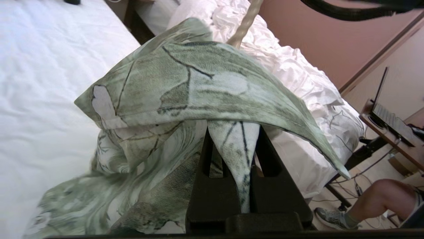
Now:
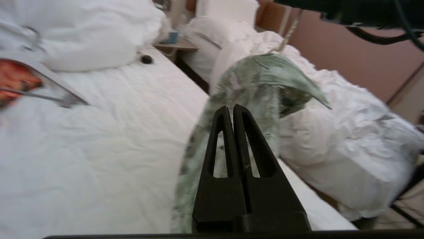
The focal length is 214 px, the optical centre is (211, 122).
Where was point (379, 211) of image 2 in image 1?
[314, 193]
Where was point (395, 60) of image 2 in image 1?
[356, 48]
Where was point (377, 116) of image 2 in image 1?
[329, 101]
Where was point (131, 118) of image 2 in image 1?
[18, 70]
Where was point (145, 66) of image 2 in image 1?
[67, 7]
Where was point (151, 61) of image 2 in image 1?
[79, 2]
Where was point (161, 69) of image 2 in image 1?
[90, 13]
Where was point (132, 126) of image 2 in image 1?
[17, 81]
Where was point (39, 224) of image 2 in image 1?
out of view
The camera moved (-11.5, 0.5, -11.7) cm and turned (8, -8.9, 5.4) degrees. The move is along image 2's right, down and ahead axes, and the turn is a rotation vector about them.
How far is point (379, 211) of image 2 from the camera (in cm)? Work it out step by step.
Match in image 1: (314, 193)
Lens distortion: small
Without the rotation = (314, 193) rotated by (-8, 8.9, -5.4) degrees = (376, 224)
Disparity in y = 224 − 211 = 13 px
Pixels from centre = 224 − 122 = 102 px
Depth = (focal length × move down − pixels from centre × move ahead) ÷ disparity = (214 × 0.5 − 102 × (-11.7)) ÷ 13 = (107 − (-1193.4)) ÷ 13 = 1300.4 ÷ 13 = 100.0 cm
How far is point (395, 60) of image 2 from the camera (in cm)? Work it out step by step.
Match in image 1: (356, 48)
Lens distortion: small
Without the rotation = (356, 48) rotated by (-8, 8.9, -5.4) degrees = (395, 57)
Disparity in y = 57 − 60 = -3 px, too small to triangulate
Depth by eye ≈ 215.0 cm
